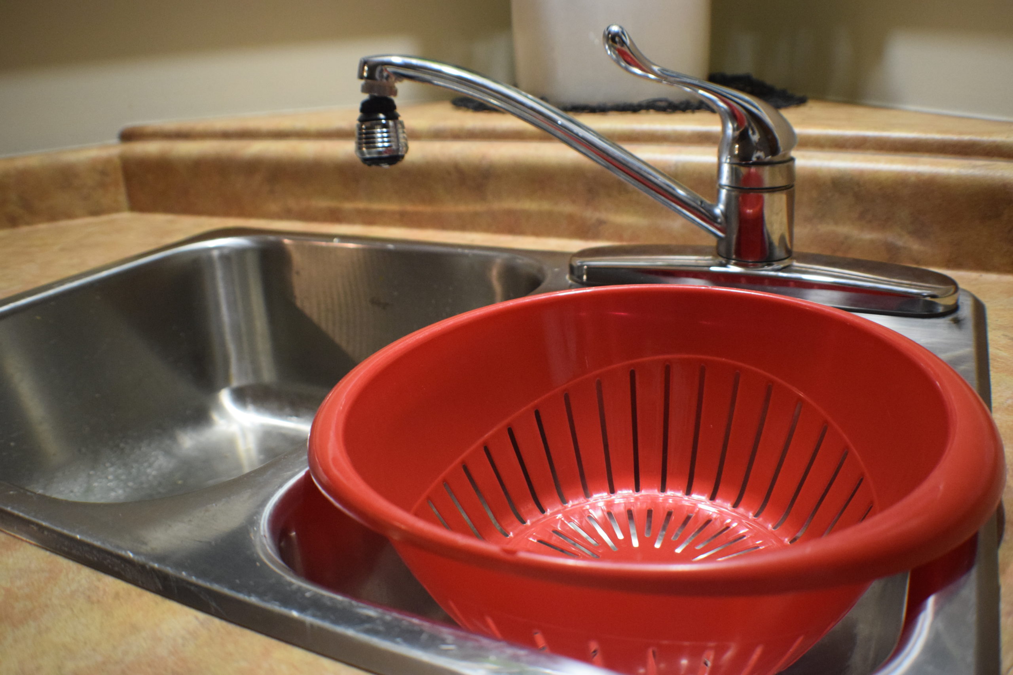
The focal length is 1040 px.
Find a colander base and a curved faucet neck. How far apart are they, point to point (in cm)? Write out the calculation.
Colander base: pixel (646, 530), depth ≈ 49.5 cm
Curved faucet neck: pixel (738, 183), depth ≈ 54.8 cm
Offset in the image plane ≈ 18.3 cm
Depth offset = 54.8 − 49.5 = 5.3 cm
Distance = √(offset in the image plane² + depth offset²) = √(18.3² + 5.3²) = 19.1 cm
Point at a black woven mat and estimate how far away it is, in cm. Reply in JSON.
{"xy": [670, 103], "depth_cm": 81.2}
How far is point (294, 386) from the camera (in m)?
0.784
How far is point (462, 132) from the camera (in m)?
0.808
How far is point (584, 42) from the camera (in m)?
0.836
